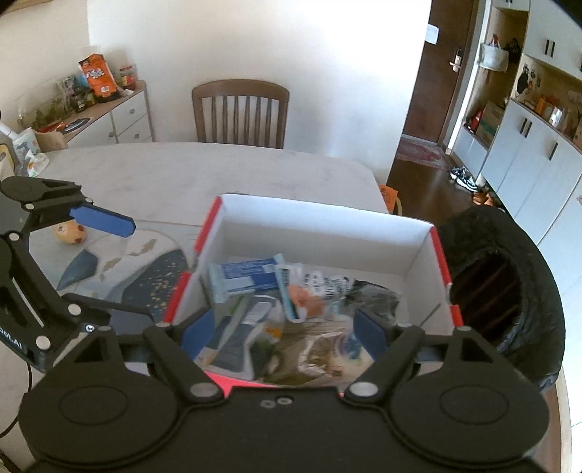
- The black quilted basket at 509,290 — depth? In centimeters, please. Round it. Just the number.
= 46
- What's nearer the camera in this picture, the spot at pixel 117,226 or the small orange ball at 71,233?
= spot at pixel 117,226
- Could you estimate how far the patterned mat at 152,269 is from the camera? In centimeters, please. Round it. Just the number.
= 37
- Which is at less depth: the spot at pixel 423,255 or the wooden chair at 239,109?
= spot at pixel 423,255
- Which object lies further away from the lens, the spot at pixel 336,138 or the spot at pixel 73,231?
= spot at pixel 336,138
- distance the black quilted basket at 509,290 and the wooden chair at 239,109
In centimeters, please. Round it. Just the number.
= 124
- Is the spot at pixel 482,125 or the spot at pixel 346,82 the nearer one?
= spot at pixel 346,82
- For this image, determine the depth of the spot at pixel 470,170. In centimeters, please. Round it. Just the number.
= 211
